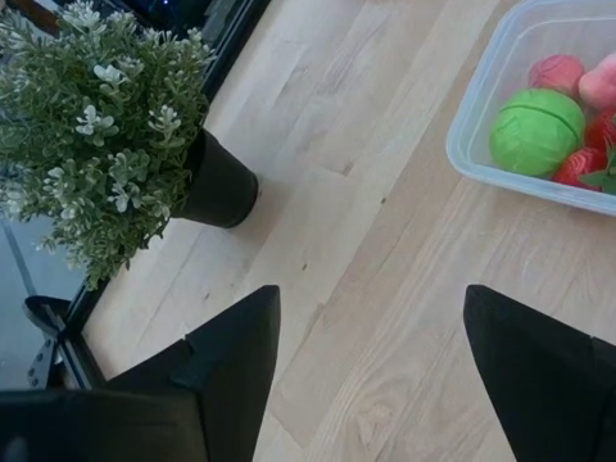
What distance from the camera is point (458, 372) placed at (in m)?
0.24

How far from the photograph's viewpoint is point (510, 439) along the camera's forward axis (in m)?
0.08

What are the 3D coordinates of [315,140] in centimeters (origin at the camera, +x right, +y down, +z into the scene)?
(0.7, -8.4, 38.8)

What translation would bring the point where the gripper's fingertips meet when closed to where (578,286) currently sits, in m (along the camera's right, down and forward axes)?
(0.132, 0.011, 0.111)

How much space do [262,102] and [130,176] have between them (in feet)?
0.74

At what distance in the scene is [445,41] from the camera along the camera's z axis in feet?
1.09

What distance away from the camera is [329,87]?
401 mm

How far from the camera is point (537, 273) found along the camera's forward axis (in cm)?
23.5

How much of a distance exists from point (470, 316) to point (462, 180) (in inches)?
7.99

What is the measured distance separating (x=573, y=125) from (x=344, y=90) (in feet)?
0.70

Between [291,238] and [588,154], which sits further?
[291,238]

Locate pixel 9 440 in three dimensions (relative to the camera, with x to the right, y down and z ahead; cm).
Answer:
(-2.6, 1.8, 3.7)

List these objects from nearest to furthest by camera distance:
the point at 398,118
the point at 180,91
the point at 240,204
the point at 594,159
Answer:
the point at 594,159 → the point at 180,91 → the point at 398,118 → the point at 240,204

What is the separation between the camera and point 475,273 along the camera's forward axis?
25.7cm

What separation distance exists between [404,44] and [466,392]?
0.939 ft

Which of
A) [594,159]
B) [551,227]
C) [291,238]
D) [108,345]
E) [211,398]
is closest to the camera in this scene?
[211,398]

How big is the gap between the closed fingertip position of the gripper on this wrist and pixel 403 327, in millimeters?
179

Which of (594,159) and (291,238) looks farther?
(291,238)

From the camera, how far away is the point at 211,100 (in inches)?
20.56

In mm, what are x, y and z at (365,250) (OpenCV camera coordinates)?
(44, 15, 314)

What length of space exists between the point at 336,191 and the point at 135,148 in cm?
15.5

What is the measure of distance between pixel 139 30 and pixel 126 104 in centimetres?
8.3

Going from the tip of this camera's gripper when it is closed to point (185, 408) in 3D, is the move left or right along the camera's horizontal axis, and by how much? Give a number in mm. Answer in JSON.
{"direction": "left", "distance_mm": 34}

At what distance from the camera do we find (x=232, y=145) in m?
0.46

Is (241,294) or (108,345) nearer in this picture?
(241,294)

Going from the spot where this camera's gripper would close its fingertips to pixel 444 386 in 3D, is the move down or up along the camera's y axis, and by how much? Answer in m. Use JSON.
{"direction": "down", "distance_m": 0.075}

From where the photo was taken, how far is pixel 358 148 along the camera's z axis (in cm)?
35.2
